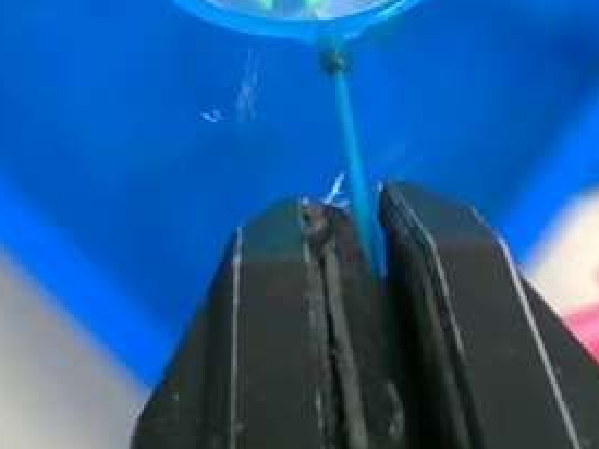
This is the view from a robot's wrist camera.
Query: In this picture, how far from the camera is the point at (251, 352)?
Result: It's about 0.063 m away.
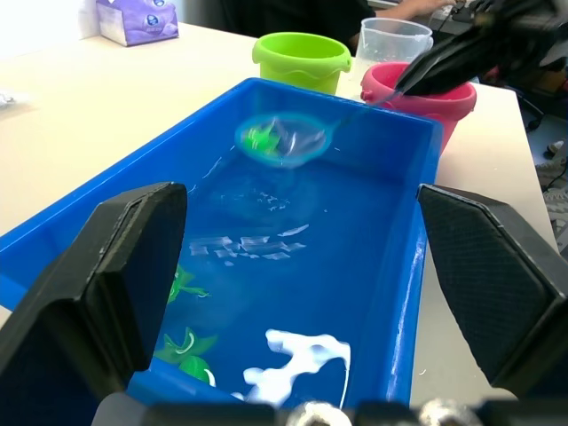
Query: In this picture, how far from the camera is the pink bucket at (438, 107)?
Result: It's about 0.280 m away.
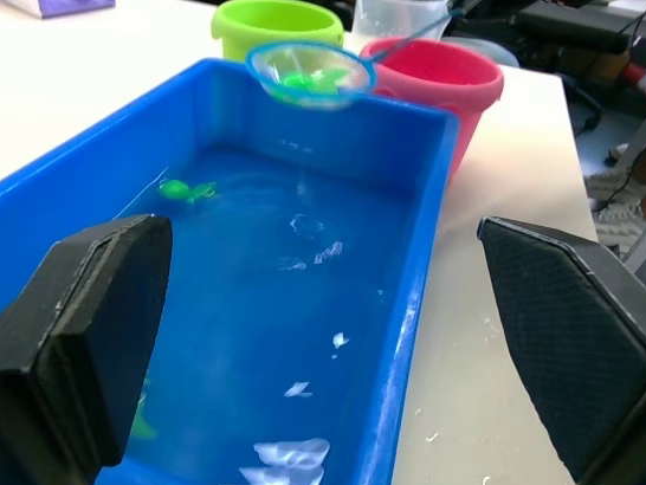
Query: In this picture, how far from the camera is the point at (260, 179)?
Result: It's about 0.347 m away.
